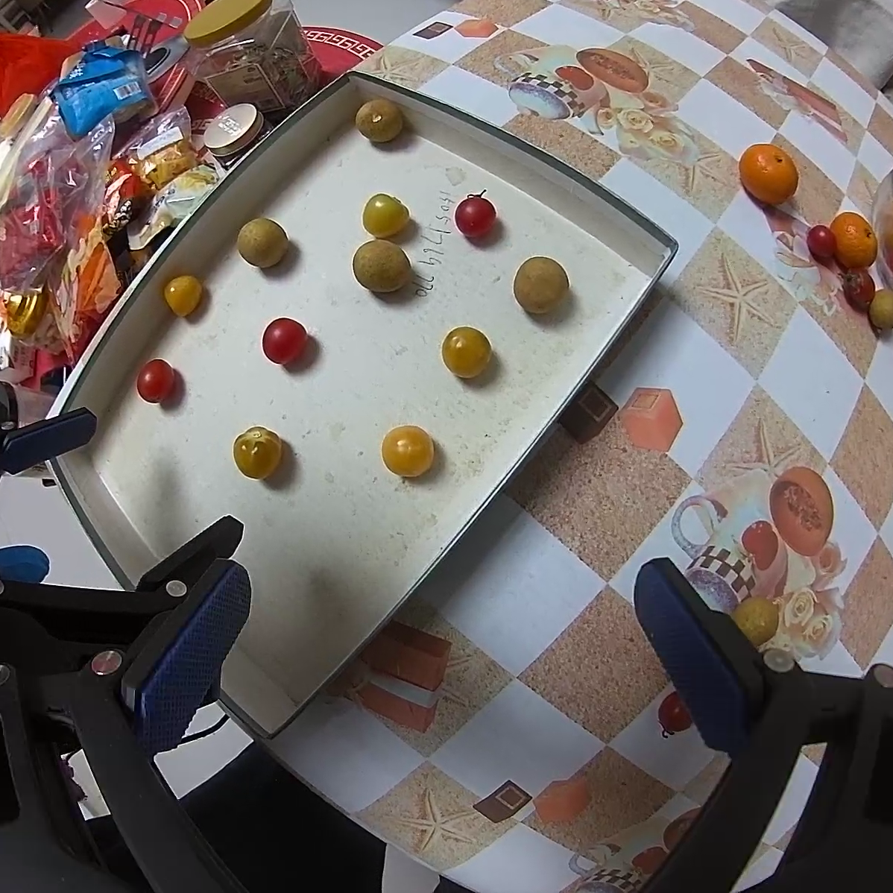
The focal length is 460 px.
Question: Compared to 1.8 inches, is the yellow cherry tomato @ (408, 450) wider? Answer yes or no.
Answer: No.

